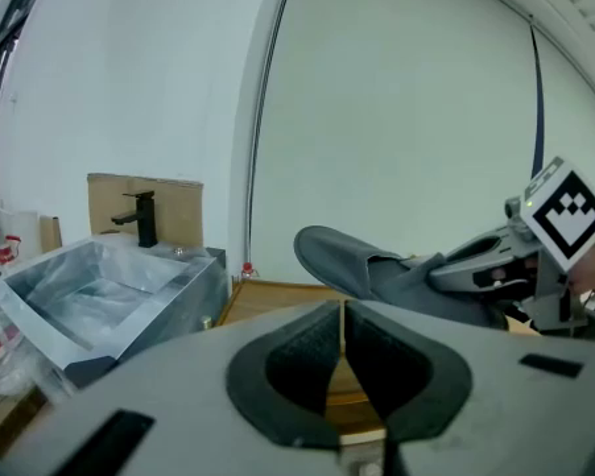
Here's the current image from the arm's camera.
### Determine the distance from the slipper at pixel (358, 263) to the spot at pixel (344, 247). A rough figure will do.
0.03 metres

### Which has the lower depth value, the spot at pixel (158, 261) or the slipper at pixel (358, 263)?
The slipper at pixel (358, 263)

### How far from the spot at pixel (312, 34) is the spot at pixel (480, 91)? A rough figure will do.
0.94 metres

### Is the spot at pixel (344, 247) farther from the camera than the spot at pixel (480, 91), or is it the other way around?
The spot at pixel (480, 91)

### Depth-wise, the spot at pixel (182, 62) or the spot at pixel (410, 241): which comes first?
The spot at pixel (182, 62)

